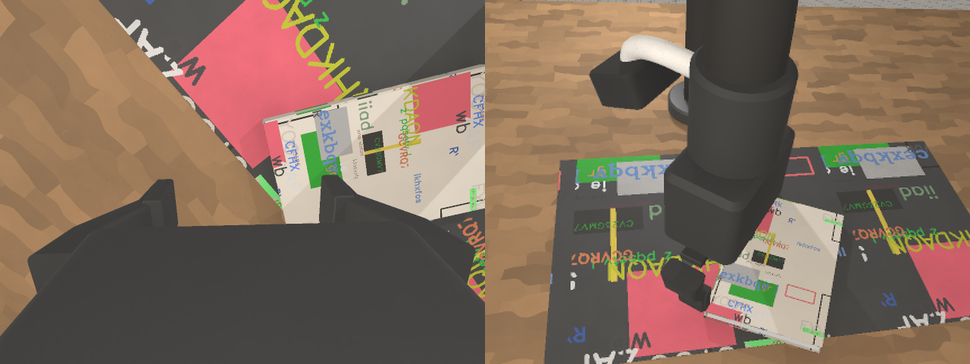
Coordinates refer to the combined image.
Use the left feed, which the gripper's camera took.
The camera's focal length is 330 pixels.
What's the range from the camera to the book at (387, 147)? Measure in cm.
26.8 cm.
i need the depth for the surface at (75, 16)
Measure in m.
0.245 m.
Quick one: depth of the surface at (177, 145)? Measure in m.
0.280 m.
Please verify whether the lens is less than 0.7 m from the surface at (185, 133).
Yes.
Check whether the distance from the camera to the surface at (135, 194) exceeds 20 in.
No.
